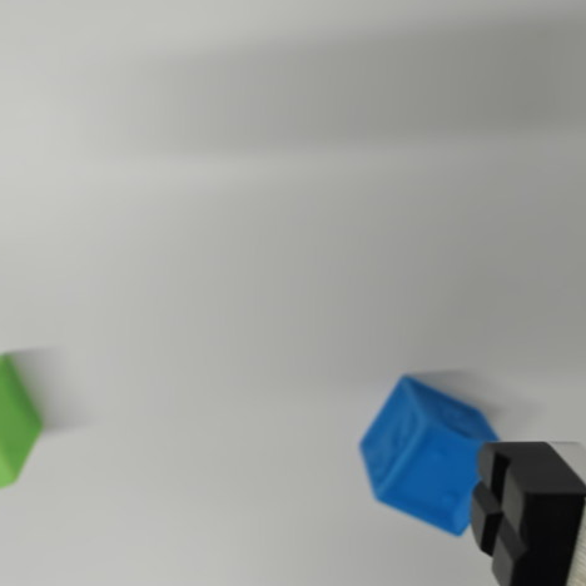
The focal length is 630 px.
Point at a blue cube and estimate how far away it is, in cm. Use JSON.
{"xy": [420, 447], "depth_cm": 33.8}
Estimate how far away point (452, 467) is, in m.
0.34
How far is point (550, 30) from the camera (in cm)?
31.9
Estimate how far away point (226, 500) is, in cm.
41.0
